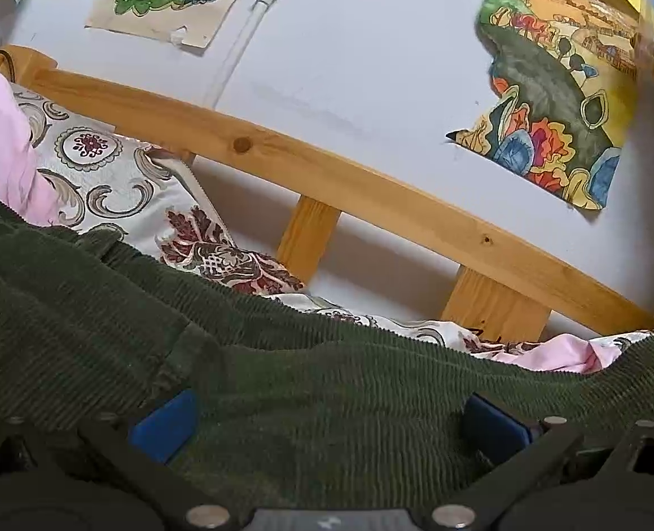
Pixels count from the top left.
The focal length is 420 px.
Input: Would you say the cream floral-patterned pillow located at (113,185) is behind the spot at (417,216), depth-wise, from the camera's view?
Output: nope
Input: From this vantage point, how far off is the spot at (60,2) (mm)?
Output: 491
Input: I want to know how far the spot at (29,71) is from the camera. [mm]
Output: 435
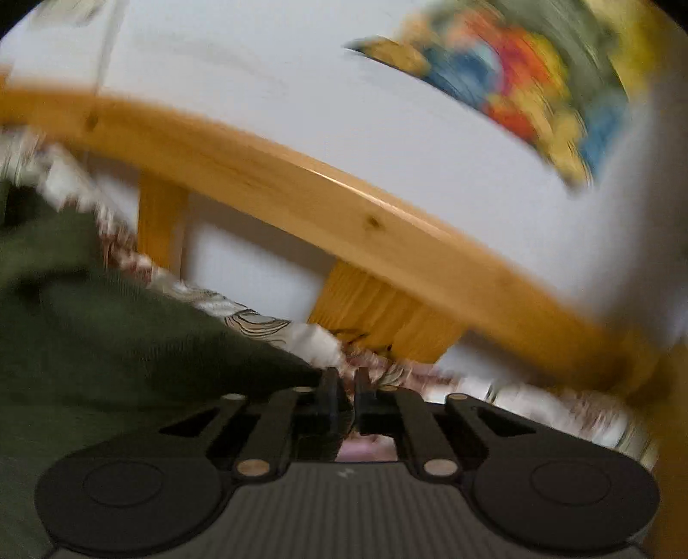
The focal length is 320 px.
Input: Would you say the spot at (359,75) is behind the spot at (275,535), depth-wise, from the camera's view?
Output: yep
Input: From this vantage point, how far off is the spot at (190,242) (mm)?
Output: 309
Input: I want to know how far the bright poster located at (516,86) is from the camera. [mm]
Output: 209
